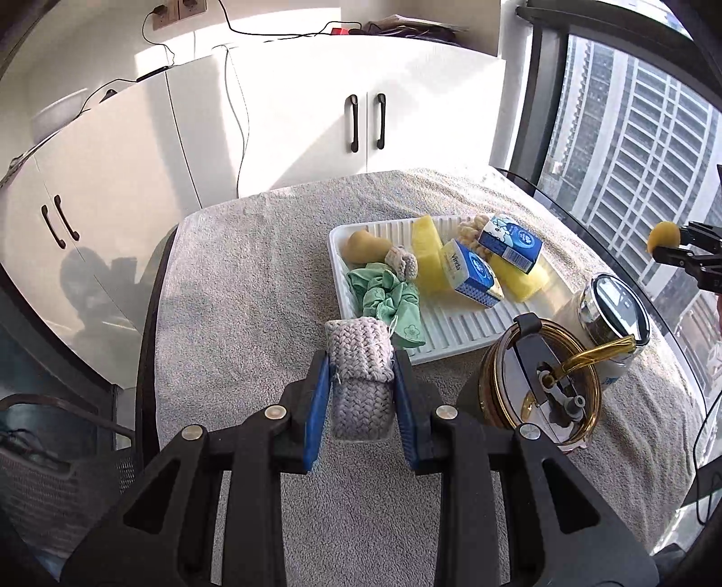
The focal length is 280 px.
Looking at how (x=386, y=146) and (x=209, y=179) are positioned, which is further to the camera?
(x=386, y=146)

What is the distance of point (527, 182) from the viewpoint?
55.4 centimetres

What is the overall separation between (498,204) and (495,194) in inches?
1.53

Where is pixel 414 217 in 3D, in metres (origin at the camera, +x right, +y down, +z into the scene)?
(0.084, -0.107, 0.405)

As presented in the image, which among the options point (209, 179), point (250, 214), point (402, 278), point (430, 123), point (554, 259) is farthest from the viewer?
point (430, 123)

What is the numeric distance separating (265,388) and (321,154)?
48.7 cm

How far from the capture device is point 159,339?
0.261 m

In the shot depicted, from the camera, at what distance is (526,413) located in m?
0.114

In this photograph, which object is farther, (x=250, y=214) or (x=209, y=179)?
(x=209, y=179)

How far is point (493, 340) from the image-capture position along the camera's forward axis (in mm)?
232

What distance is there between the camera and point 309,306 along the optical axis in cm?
29.9

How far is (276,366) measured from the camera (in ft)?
0.819

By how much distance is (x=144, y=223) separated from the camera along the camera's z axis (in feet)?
1.564

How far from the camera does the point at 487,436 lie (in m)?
0.070

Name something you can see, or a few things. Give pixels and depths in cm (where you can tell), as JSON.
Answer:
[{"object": "grey towel-covered table", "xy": [248, 280], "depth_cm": 32.5}, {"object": "white lidded mug", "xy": [614, 316]}, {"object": "grey knitted roll", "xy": [359, 375], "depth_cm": 10.6}, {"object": "green cloth", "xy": [388, 298], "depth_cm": 25.7}, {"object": "amber straw", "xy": [592, 356], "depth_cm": 10.2}, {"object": "tan sponge", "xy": [363, 246], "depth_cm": 31.3}]

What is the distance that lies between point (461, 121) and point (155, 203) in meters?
0.742

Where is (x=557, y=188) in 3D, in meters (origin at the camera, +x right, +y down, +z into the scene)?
(0.689, -0.346, 0.738)
